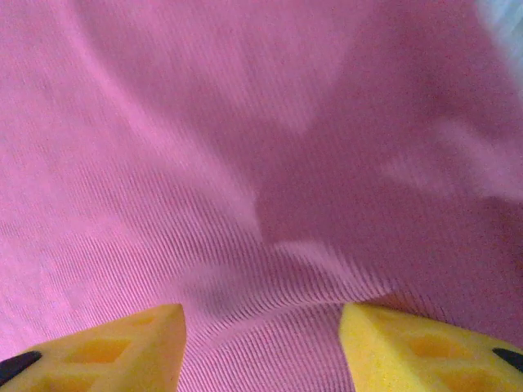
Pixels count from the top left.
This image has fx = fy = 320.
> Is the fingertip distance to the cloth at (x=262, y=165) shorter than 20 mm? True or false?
false
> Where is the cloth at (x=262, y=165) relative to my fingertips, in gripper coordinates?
1 mm left / 42 mm up / 15 mm forward
